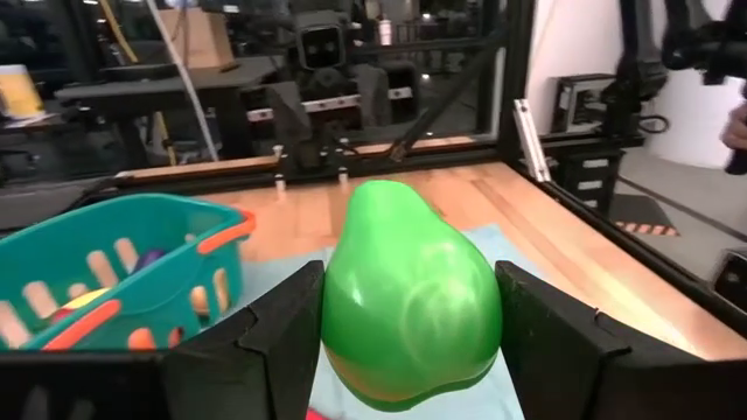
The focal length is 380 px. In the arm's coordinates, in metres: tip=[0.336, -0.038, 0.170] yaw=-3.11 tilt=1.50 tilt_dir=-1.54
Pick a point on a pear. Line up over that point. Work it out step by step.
Pear: at (413, 316)
Going straight down, the gripper lands at: (411, 280)
Error right in the picture ≈ -0.002 m
Error up in the picture ≈ -0.026 m
Picture right, in the arm's axes = (cos(yaw), sin(yaw)) = (cos(-3.11), sin(-3.11)) = (-1.000, -0.032)
Picture up, in the arm's axes = (-sin(yaw), cos(yaw)) = (0.032, -1.000)
Move = error right × picture right + error up × picture up = -0.002 × (-1.000, -0.032) + (-0.026) × (0.032, -1.000) = (0.001, 0.026) m
Goal = tip + move = (0.336, -0.038) + (0.001, 0.026) = (0.337, -0.012) m
Distance to move = √(0.001² + 0.026²) = 0.026 m
Lined up before the move (within 0.02 m)? 0.026 ≥ 0.02, so no
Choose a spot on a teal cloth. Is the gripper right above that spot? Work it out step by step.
Teal cloth: at (486, 401)
Going straight down, the gripper lands at: (411, 280)
Error right in the picture ≈ 0.056 m
Error up in the picture ≈ 0.095 m (measured parallel to the ground, though from here the point appears below the landing spot)
Picture right, in the arm's axes = (cos(yaw), sin(yaw)) = (cos(-3.11), sin(-3.11)) = (-1.000, -0.032)
Picture up, in the arm's axes = (-sin(yaw), cos(yaw)) = (0.032, -1.000)
Move = error right × picture right + error up × picture up = 0.056 × (-1.000, -0.032) + 0.095 × (0.032, -1.000) = (-0.053, -0.097) m
Goal = tip + move = (0.336, -0.038) + (-0.053, -0.097) = (0.283, -0.135) m
Distance to move = √((-0.053)² + (-0.097)²) = 0.111 m
Lined up (within 0.02 m)? 0.111 ≥ 0.02, so no
